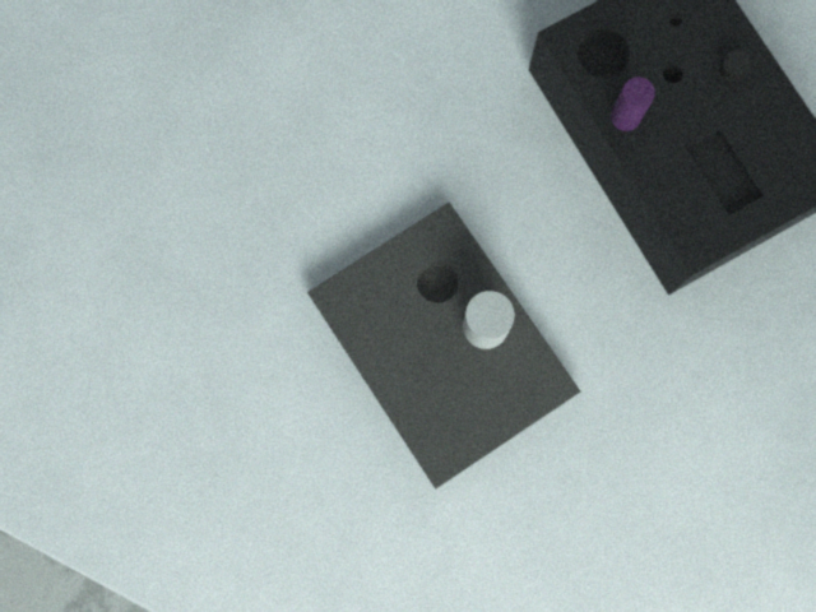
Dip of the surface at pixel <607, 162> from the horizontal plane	90°
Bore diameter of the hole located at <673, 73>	1.2cm
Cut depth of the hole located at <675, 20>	0.5cm
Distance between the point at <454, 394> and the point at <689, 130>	20.6cm
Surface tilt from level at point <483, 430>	0°
